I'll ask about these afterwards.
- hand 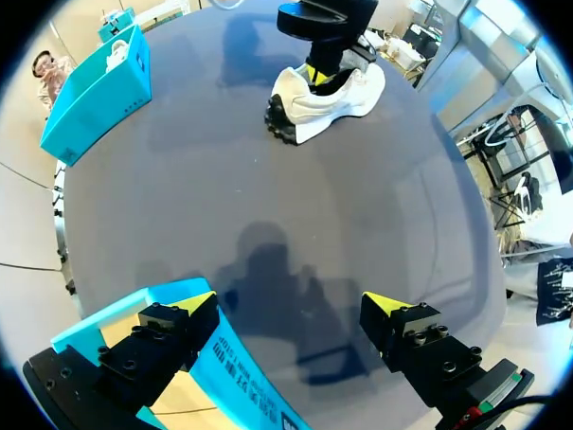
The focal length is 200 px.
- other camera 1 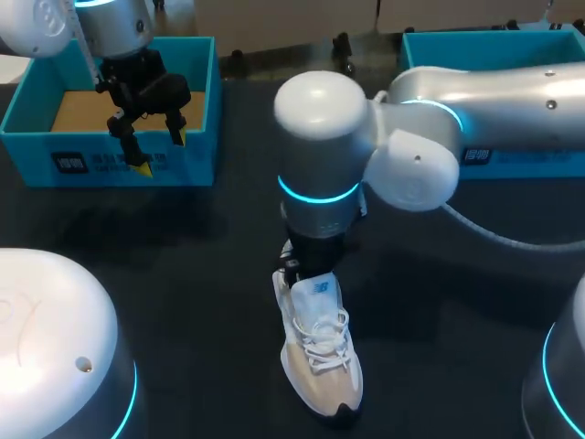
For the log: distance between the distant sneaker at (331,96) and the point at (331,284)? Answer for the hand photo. Approximately 10.8 in.
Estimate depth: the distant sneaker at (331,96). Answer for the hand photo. Approximately 9.8 in.
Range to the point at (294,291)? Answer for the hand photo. Approximately 10.6 in.
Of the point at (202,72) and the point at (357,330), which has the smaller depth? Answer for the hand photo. The point at (357,330).
